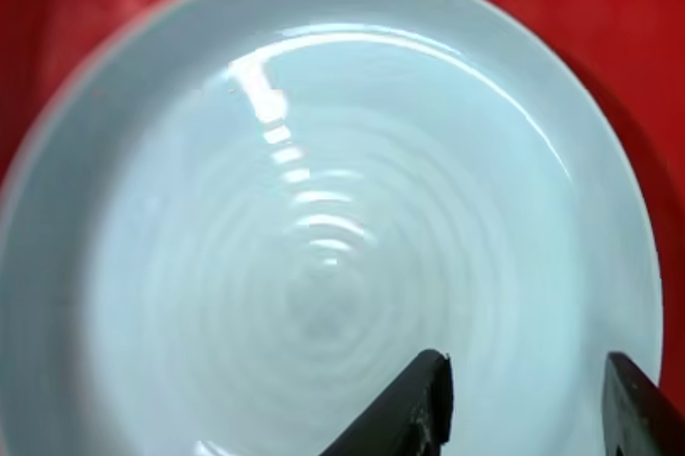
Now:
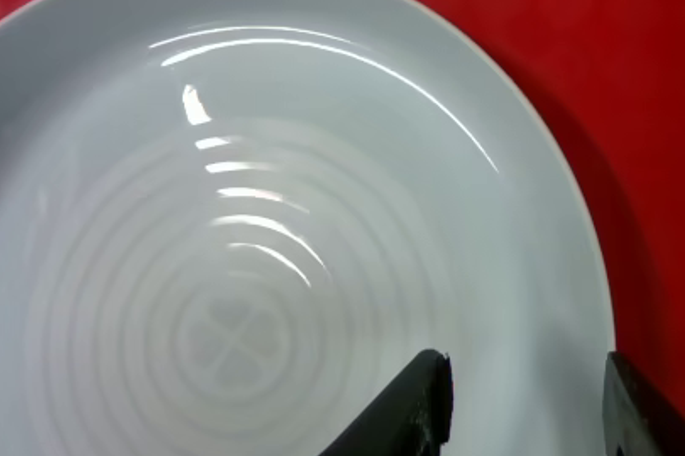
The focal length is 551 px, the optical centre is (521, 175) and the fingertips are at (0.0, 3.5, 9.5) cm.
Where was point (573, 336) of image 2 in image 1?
[624, 329]
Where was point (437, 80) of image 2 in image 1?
[510, 81]
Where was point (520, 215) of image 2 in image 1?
[581, 207]
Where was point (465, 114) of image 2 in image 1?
[536, 113]
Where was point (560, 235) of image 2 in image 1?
[616, 225]
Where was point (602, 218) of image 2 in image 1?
[657, 210]
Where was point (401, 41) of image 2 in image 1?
[480, 45]
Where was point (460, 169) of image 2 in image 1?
[527, 162]
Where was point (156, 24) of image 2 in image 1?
[260, 25]
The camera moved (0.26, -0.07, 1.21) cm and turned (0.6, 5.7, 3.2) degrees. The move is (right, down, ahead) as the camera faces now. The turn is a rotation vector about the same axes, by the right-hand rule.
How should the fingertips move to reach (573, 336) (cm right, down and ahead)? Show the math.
Match in image 1: (624, 329)
Lens distortion: small
Without the rotation = (624, 329) rotated by (-0.6, -5.7, -3.2) degrees = (577, 329)
Shift in y = 329 − 336 = -7 px, too small to triangulate
Depth ≈ 12.3 cm
Right of the camera = (x − centre x) × depth / focal length = (573 − 521) × 12.3 / 551 = 1.2 cm
Down from the camera = (y − centre y) × depth / focal length = (336 − 175) × 12.3 / 551 = 3.6 cm
From the fingertips = (right, down, depth) − fingertips = (1.2, 3.6, 12.3) − (0.0, 3.5, 9.5) = (1.2, 0.1, 2.8) cm
Between the fingers? no
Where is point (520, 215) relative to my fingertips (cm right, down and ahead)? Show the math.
Match in image 1: (581, 207)
Lens distortion: small
Without the rotation = (581, 207) rotated by (-0.6, -5.7, -3.2) degrees = (528, 211)
Shift in x = 528 − 520 = 8 px, too small to triangulate
Depth ≈ 13.2 cm
Right of the camera = (x − centre x) × depth / focal length = (520 − 521) × 13.2 / 551 = 0.0 cm
Down from the camera = (y − centre y) × depth / focal length = (215 − 175) × 13.2 / 551 = 1.0 cm
From the fingertips = (right, down, depth) − fingertips = (0.0, 1.0, 13.2) − (0.0, 3.5, 9.5) = (0.0, -2.5, 3.7) cm
Between the fingers? no
